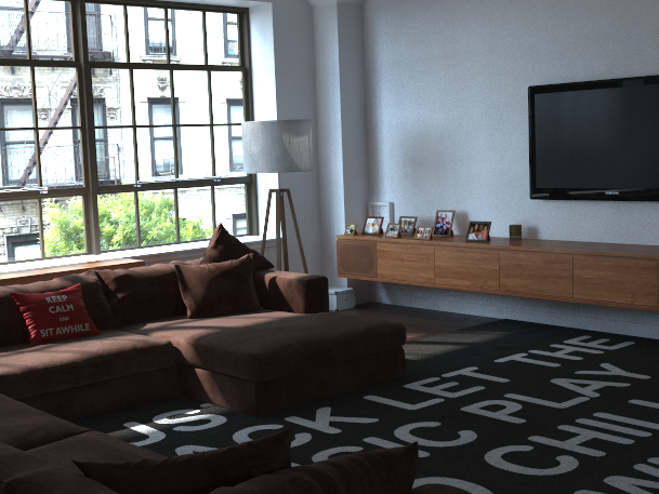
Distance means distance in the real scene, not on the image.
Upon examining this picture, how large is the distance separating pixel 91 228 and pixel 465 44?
3177 millimetres

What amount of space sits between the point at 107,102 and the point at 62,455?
14.4 feet

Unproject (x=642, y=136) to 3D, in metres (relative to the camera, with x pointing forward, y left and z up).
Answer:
(6.33, -2.04, 0.72)

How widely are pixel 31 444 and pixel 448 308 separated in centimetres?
473

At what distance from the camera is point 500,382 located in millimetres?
5453

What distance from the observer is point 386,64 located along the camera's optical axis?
800 cm

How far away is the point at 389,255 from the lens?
24.8ft

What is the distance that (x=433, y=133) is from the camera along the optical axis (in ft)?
25.3

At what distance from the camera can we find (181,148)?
25.3 feet

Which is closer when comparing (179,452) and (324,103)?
(179,452)

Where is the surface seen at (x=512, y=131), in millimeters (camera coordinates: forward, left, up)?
(7155, -1353, 859)

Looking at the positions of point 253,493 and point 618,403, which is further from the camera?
point 618,403

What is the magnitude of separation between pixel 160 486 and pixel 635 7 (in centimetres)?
522

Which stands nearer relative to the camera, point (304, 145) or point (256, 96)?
point (304, 145)

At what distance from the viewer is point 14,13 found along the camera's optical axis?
265 inches

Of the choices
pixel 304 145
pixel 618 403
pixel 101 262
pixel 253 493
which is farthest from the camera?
pixel 304 145

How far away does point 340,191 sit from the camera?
8.12 meters

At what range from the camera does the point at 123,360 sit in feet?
16.7

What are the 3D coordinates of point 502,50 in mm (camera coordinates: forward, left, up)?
(7147, -1281, 1460)

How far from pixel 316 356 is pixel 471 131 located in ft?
9.77

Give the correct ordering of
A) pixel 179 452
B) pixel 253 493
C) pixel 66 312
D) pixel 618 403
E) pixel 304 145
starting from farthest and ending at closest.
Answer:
pixel 304 145 → pixel 66 312 → pixel 618 403 → pixel 179 452 → pixel 253 493

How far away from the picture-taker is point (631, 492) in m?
3.72

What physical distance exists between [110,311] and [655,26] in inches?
154
